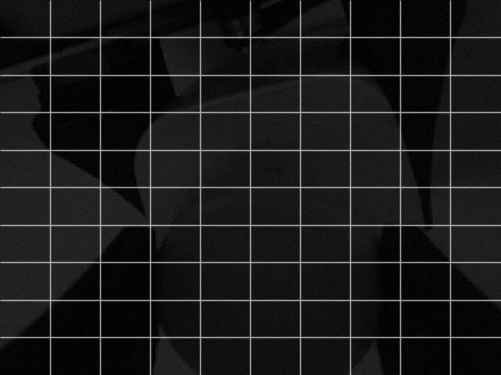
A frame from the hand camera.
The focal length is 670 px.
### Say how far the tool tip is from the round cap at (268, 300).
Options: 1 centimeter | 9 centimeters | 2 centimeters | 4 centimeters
1 centimeter

